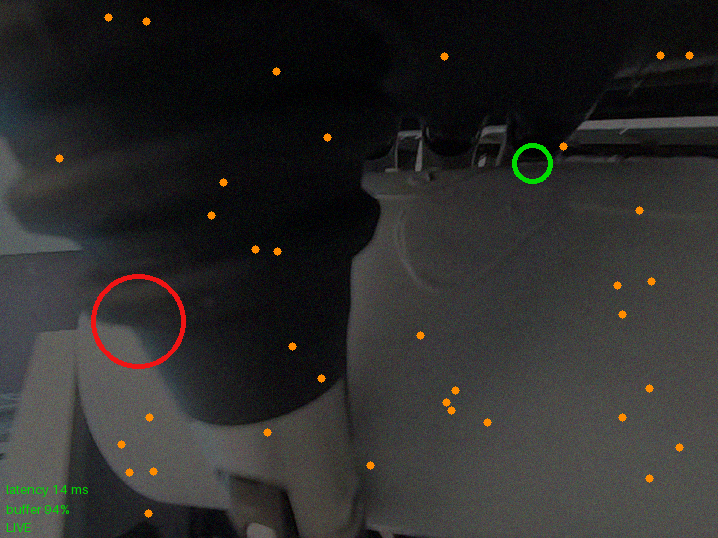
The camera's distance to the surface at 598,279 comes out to 8.0 centimetres.
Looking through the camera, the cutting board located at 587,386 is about 7.9 centimetres away.
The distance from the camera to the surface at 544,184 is 8.7 centimetres.
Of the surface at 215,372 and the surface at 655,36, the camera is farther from the surface at 655,36.
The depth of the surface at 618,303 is 7.8 centimetres.
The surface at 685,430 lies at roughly 7.5 centimetres from the camera.
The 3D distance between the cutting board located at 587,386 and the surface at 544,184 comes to 4.1 centimetres.
